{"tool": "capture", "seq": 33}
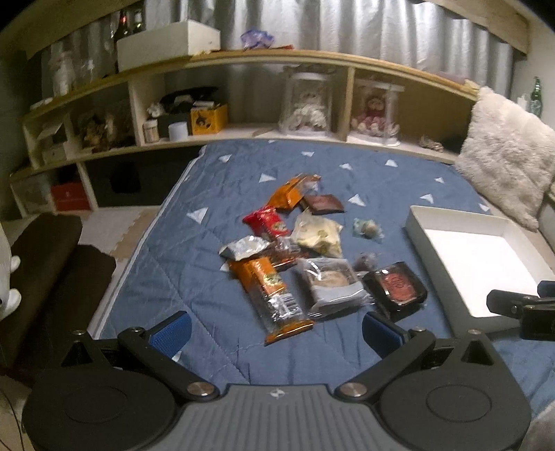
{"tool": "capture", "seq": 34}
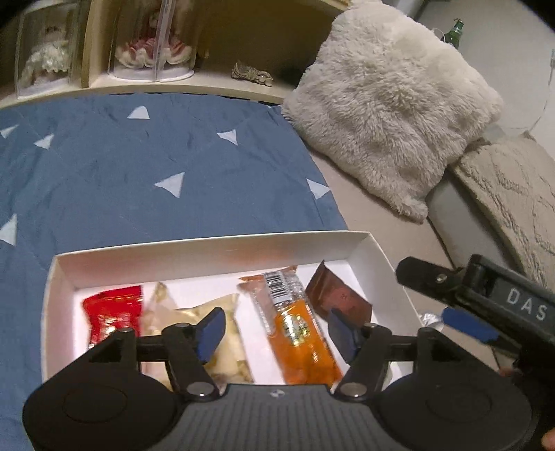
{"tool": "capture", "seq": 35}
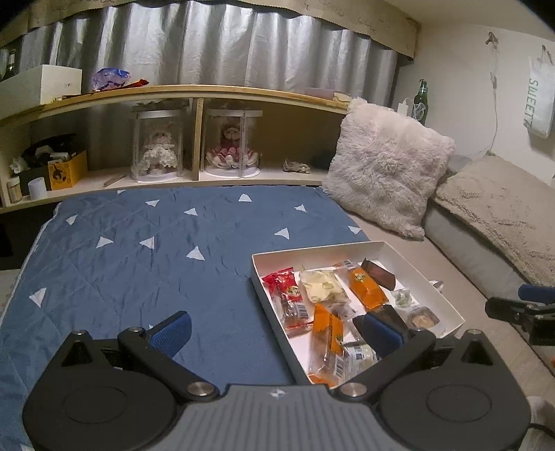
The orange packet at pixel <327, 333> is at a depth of 336 millimeters.
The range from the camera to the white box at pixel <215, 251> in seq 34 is 219 millimeters.
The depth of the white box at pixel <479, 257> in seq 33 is 408 millimeters.
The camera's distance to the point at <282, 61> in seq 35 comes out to 832 millimeters.
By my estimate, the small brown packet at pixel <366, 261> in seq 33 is 366 millimeters from the camera.
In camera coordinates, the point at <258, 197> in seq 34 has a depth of 315 millimeters.
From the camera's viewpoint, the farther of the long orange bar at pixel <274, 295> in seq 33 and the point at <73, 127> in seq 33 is the point at <73, 127> in seq 33.
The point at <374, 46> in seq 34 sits 311 millimeters from the camera.
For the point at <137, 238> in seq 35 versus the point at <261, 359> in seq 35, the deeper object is the point at <137, 238> in seq 35.
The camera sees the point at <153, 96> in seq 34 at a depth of 356 millimeters.
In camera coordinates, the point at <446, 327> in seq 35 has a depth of 394 millimeters.
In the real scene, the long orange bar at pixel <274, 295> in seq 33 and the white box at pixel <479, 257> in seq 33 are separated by 428 millimeters, point to point.
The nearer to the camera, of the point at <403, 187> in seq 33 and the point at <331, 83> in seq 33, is the point at <403, 187> in seq 33.
